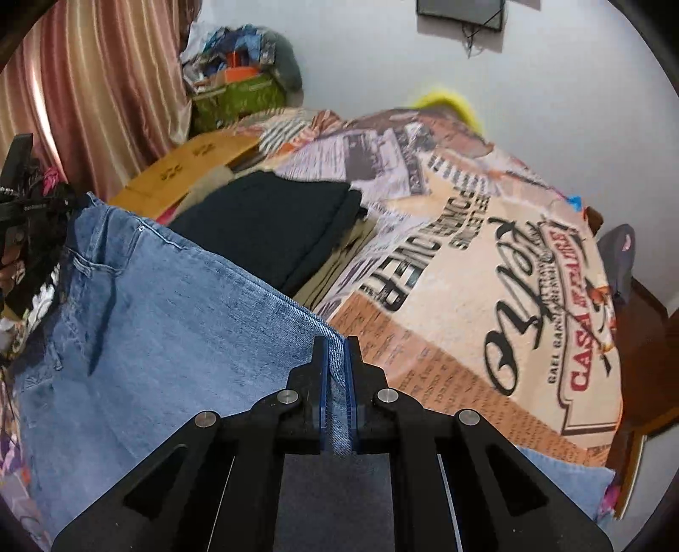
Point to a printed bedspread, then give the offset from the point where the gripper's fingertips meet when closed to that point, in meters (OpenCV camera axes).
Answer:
[488, 263], offset (0.177, -0.057, 0.130)

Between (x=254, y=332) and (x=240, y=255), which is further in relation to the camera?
(x=240, y=255)

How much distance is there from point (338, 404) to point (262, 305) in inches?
2.54

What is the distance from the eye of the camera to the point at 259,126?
32.31 inches

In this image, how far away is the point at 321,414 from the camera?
69 mm

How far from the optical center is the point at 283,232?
29.5cm

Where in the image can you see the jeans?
(170,323)

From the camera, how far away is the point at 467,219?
0.370m

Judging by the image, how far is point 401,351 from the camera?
0.719ft

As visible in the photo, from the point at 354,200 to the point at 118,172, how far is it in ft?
5.077

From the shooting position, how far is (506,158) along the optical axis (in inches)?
18.37

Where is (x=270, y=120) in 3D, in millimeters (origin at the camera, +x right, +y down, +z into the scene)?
(-239, -630, 864)

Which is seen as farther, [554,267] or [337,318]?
[554,267]

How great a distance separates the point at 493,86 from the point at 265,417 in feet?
4.726

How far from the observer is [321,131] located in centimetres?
81.2

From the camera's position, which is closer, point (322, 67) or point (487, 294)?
point (487, 294)

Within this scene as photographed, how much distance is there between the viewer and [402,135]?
1.598 ft

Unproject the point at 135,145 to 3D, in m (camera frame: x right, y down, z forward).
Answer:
(-1.178, -0.817, 1.082)

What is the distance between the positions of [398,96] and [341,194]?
3.975 feet
